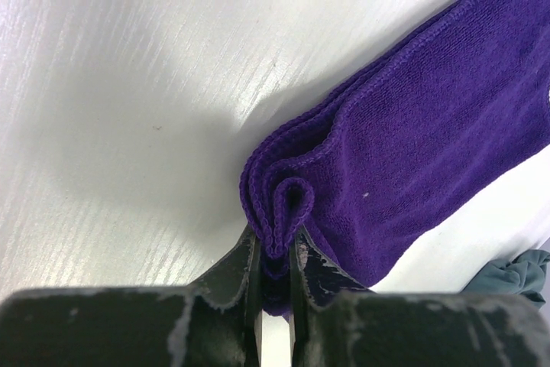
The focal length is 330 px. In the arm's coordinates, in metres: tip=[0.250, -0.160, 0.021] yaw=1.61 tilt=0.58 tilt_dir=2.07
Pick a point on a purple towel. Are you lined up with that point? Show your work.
Purple towel: pixel (369, 168)
Going straight down, the gripper lands at: (260, 207)
Gap right in the picture ≈ 0.057 m
Gap up in the picture ≈ 0.009 m
Picture right, in the arm's axes = (cos(yaw), sin(yaw)) = (cos(1.61), sin(1.61)) = (-0.039, 0.999)
Picture up, in the arm's axes = (-sin(yaw), cos(yaw)) = (-0.999, -0.039)
Move = gap right * picture right + gap up * picture up = 0.057 * (-0.039, 0.999) + 0.009 * (-0.999, -0.039) = (-0.011, 0.057) m
New position = tip + move = (0.250, -0.160) + (-0.011, 0.057) = (0.239, -0.103) m
Distance to move = sqrt((-0.011)^2 + 0.057^2) = 0.058 m
Lined up (within 0.02 m)? 0.058 >= 0.02, so no
